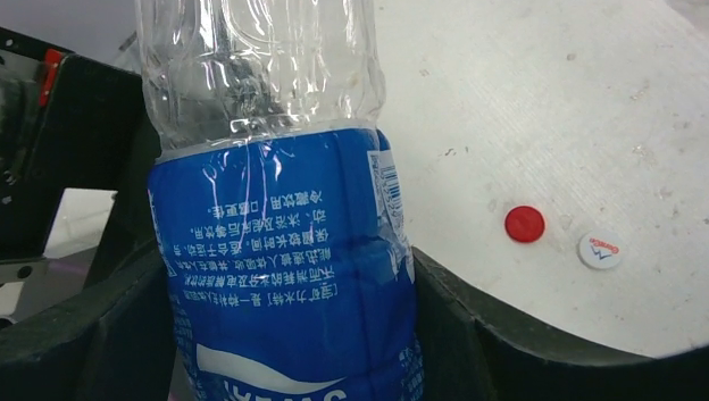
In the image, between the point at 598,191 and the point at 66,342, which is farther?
the point at 598,191

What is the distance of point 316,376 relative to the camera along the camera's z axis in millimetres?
97

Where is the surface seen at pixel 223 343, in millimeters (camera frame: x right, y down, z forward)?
(-27, 29, 99)

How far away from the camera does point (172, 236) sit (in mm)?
103

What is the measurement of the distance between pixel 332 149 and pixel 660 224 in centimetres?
39.7

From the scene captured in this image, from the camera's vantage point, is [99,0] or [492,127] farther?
[99,0]

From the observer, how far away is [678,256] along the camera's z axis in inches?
15.96

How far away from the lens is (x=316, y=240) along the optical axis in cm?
9.7

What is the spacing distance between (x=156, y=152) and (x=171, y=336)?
0.091m

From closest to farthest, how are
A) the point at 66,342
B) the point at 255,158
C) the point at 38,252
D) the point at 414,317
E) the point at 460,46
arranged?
the point at 66,342, the point at 255,158, the point at 414,317, the point at 38,252, the point at 460,46

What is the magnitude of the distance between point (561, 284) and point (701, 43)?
0.221 metres

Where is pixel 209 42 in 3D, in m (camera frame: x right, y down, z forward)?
(-0.032, -0.034, 0.104)

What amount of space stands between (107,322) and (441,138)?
1.376ft

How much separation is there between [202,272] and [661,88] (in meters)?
0.438

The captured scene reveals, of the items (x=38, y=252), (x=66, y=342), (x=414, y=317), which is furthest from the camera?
(x=38, y=252)

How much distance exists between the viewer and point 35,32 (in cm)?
51.2

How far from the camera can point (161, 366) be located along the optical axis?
0.377 feet

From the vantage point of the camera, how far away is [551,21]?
454 millimetres

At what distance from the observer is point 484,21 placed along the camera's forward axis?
1.552 ft

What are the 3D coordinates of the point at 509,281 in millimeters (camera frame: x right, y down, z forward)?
(132, 69, 442)

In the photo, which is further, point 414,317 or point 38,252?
point 38,252

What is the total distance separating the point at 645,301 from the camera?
409mm

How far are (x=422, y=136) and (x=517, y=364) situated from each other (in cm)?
42.1
